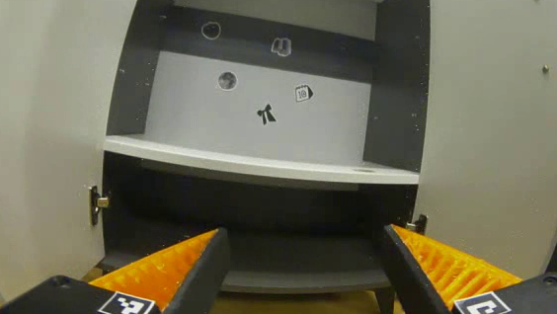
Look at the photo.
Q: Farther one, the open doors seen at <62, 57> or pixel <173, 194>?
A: pixel <173, 194>
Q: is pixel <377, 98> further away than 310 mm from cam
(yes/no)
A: yes
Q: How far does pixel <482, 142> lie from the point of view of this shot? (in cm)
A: 34
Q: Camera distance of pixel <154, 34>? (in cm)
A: 53
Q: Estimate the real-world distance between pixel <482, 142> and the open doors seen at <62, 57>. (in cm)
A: 46
